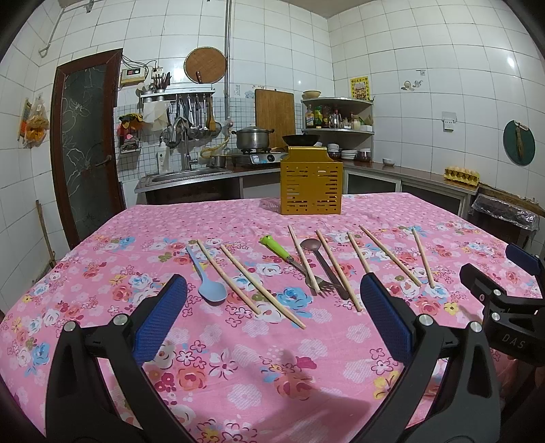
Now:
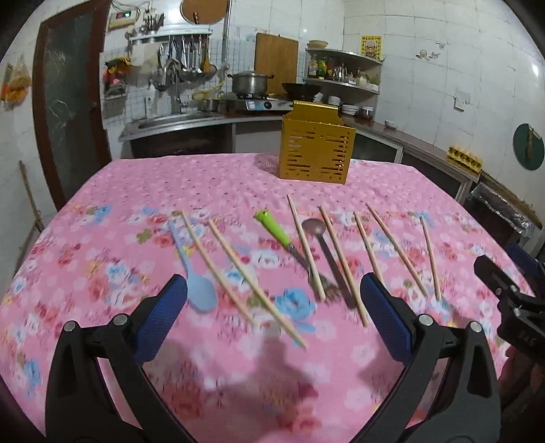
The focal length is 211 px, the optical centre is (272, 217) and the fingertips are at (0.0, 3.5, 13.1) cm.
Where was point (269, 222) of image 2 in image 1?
[271, 244]
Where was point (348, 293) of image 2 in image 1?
[342, 288]
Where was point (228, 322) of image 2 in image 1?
[235, 312]
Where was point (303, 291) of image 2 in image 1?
[301, 288]
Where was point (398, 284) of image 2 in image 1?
[390, 279]
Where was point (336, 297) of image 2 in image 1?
[330, 291]
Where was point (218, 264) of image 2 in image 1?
[229, 273]
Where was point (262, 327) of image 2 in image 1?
[265, 314]
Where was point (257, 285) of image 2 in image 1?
[261, 285]
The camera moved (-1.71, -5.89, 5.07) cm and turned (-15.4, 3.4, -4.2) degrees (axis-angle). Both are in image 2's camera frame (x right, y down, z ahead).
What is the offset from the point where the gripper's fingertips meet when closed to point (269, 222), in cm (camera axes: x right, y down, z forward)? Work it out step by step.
Match in image 1: (271, 244)
Lens distortion: small
With the camera's turn undone = (271, 244) rotated by (15.4, -3.4, 4.2) degrees = (258, 186)
Shift in y = 186 - 222 = -36 px
Pixels from centre = 186 - 217 = -31 px
Depth = (focal length × move down - pixels from centre × move ahead) / shift = (211 × (-5.89) - (-31) × 5.07) / (-36) = (-1242.79 - (-157.17)) / (-36) = -1085.62 / (-36) = 30.2 cm
Right of the camera = (x - centre x) × depth / focal length = (269 - 272) × 30.2 / 211 = -0.4 cm
Down from the camera = (y - centre y) × depth / focal length = (222 - 217) × 30.2 / 211 = 0.7 cm
From the fingertips = (right, down, depth) - fingertips = (-0.4, 0.7, 30.2) - (0.0, 3.5, 13.1) = (-0.4, -2.8, 17.1) cm
Between the fingers? no
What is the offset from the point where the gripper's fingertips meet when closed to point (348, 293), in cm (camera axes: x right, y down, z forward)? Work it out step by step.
Match in image 1: (342, 288)
Lens distortion: small
With the camera's turn undone = (342, 288) rotated by (15.4, -3.4, 4.2) degrees = (322, 232)
Shift in y = 232 - 293 = -61 px
Pixels from centre = 232 - 217 = 15 px
Depth = (focal length × move down - pixels from centre × move ahead) / shift = (211 × (-5.89) - 15 × 5.07) / (-61) = (-1242.79 - 76.05) / (-61) = -1318.84 / (-61) = 21.6 cm
Right of the camera ≈ 8.6 cm
Down from the camera ≈ 8.6 cm
From the fingertips = (right, down, depth) - fingertips = (8.6, 8.6, 21.6) - (0.0, 3.5, 13.1) = (8.6, 5.1, 8.5) cm
Between the fingers? no
